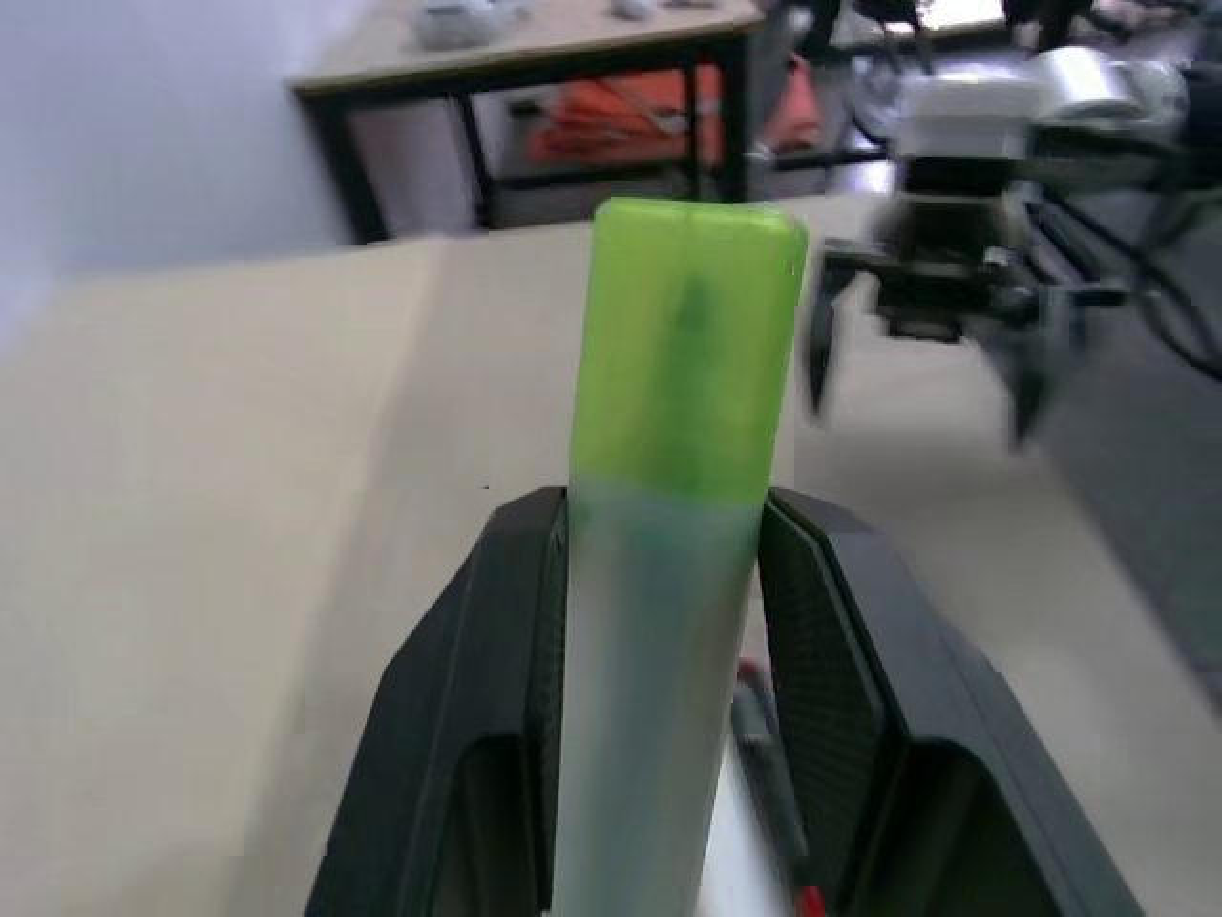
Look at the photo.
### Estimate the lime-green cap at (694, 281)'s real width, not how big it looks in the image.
About 2.5 centimetres.

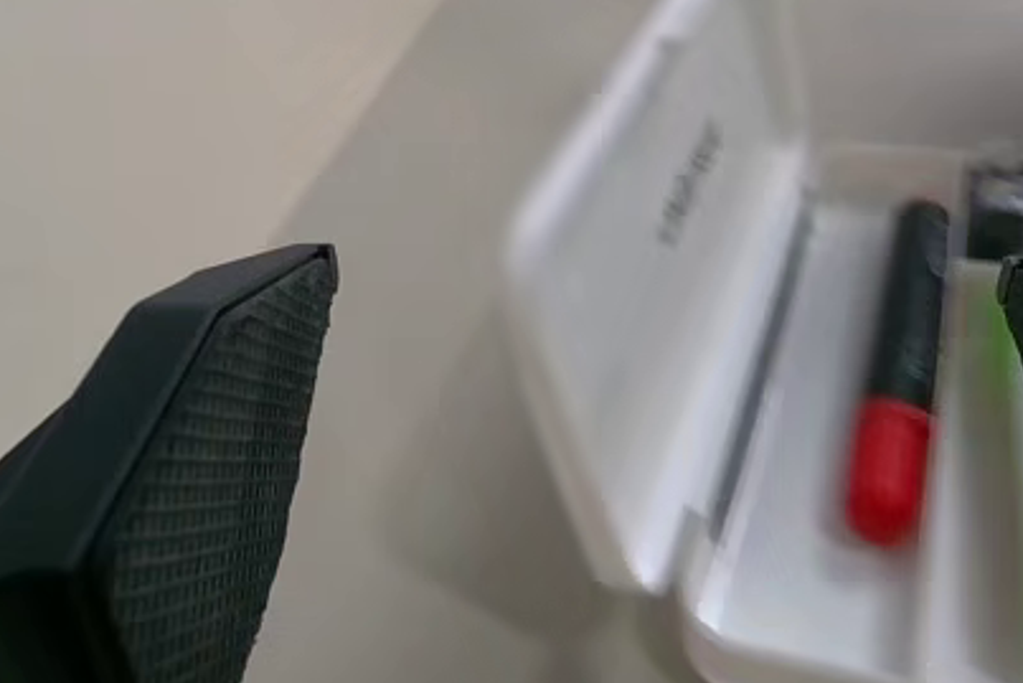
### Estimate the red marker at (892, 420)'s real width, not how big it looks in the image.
About 1.5 centimetres.

